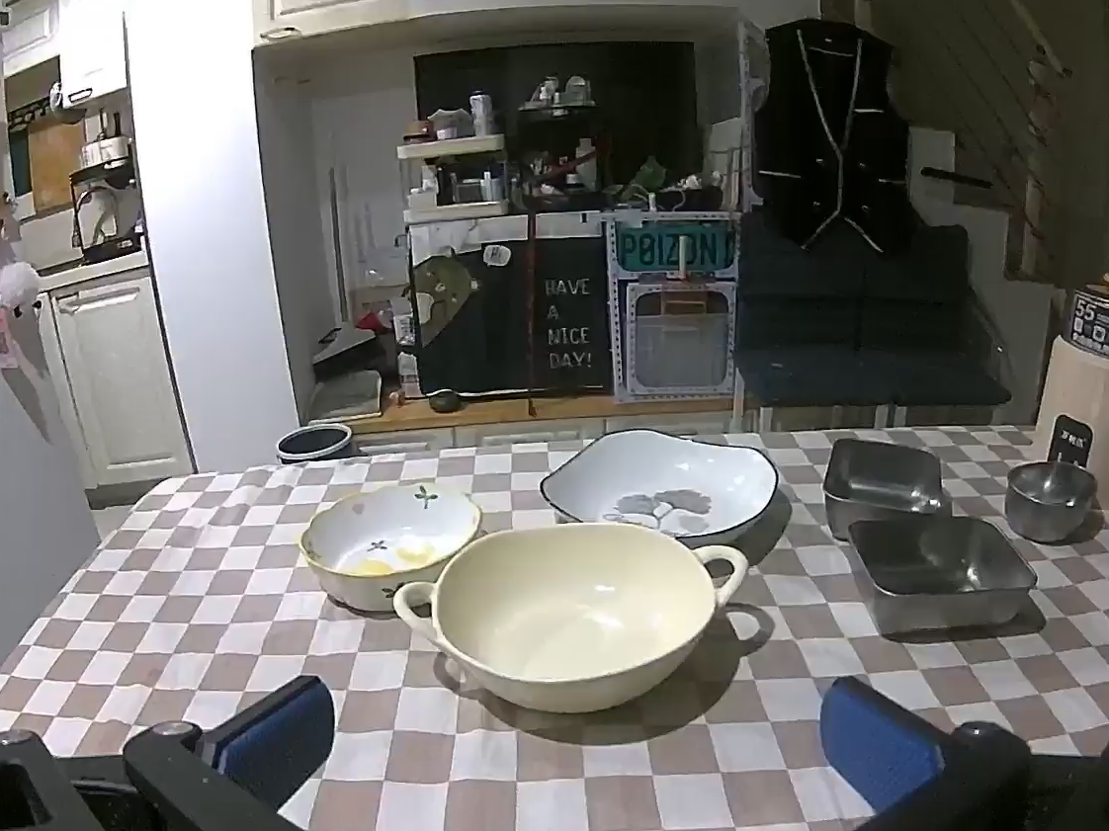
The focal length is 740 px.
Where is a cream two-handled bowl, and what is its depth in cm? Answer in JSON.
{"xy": [581, 618], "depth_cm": 52.5}
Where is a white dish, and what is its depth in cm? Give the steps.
Position in the image: (703, 492)
Endpoints: (559, 467), (767, 506)
Size in the image = sqrt((767 - 559)^2 + (506 - 467)^2) = 212 px
Actual size: about 19.8 cm
Distance from the camera = focal length * actual size / size in the image = 740 * 19.8 / 212 = 69.1 cm
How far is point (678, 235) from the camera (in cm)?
205.8
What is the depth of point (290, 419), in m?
2.250
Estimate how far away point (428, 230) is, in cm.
210.0
